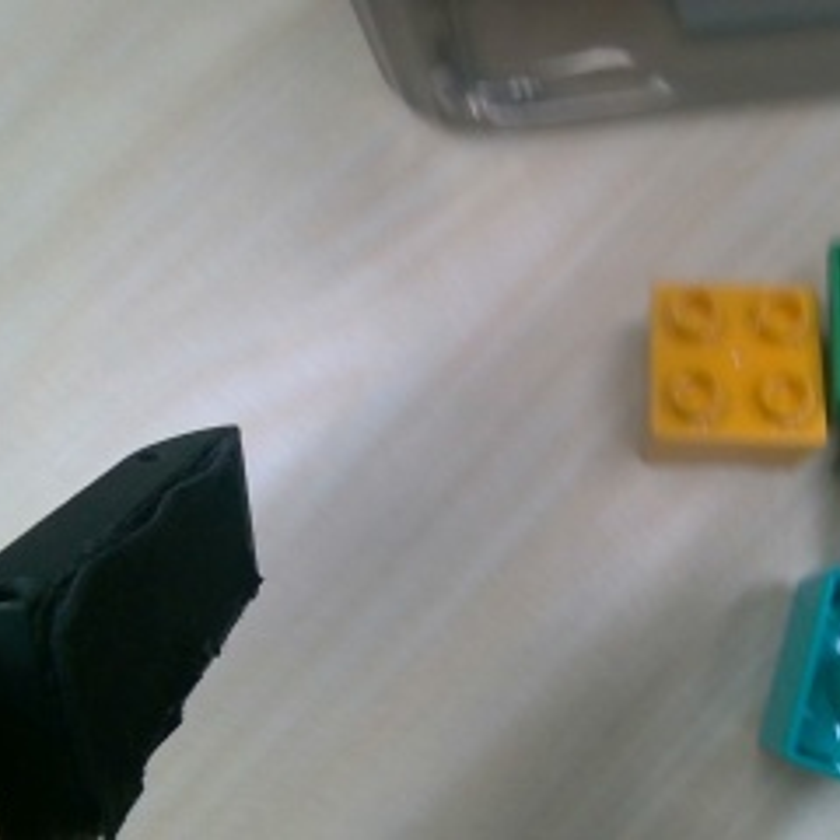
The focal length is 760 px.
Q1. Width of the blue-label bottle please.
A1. I can't answer that: there isn't a blue-label bottle in the photo.

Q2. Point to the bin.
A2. (x=771, y=57)

